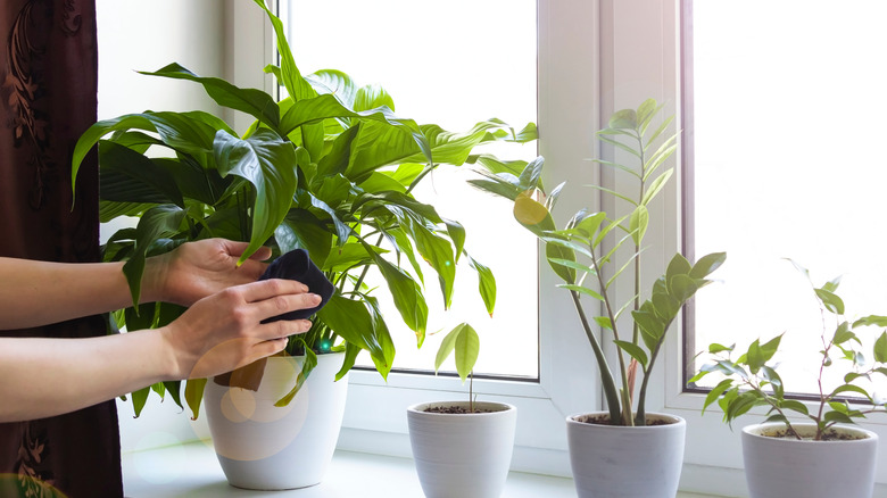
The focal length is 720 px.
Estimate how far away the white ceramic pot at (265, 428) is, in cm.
110.4
